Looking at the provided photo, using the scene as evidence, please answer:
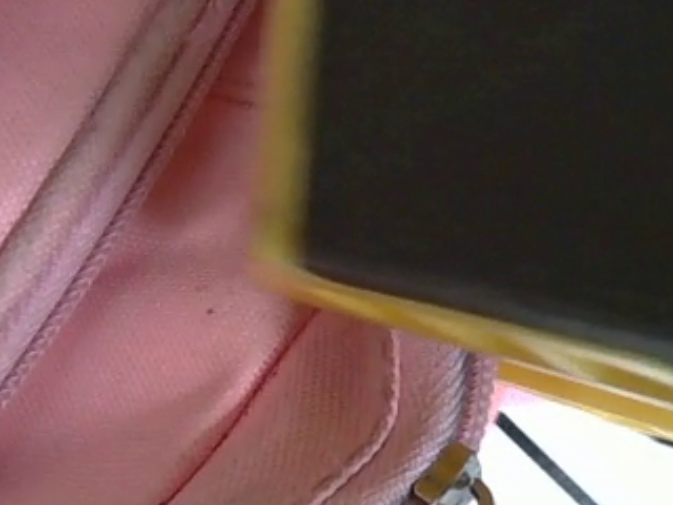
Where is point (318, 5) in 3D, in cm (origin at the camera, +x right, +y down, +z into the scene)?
(-0.1, -1.8, 6.1)

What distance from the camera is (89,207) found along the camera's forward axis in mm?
89

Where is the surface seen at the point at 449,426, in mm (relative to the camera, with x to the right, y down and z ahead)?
(11, 17, 79)

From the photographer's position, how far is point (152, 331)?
0.091 meters

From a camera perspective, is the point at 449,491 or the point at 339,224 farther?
the point at 449,491

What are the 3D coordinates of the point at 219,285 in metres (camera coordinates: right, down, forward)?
(-0.012, 0.004, 0.090)

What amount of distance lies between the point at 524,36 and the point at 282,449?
0.155 feet

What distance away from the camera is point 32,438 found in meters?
0.091

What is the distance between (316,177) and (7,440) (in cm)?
5.5

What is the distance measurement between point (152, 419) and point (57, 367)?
1.3 cm

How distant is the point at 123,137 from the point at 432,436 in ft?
0.144

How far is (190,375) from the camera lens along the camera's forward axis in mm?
87

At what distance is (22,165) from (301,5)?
0.038 metres

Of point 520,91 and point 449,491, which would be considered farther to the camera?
point 449,491

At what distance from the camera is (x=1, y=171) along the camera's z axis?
0.086 m

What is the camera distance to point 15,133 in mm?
87

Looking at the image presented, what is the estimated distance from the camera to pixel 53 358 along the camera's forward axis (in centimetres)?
9.3

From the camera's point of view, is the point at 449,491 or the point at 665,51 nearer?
the point at 665,51

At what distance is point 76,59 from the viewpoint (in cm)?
8.8

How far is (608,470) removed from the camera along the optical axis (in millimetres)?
223
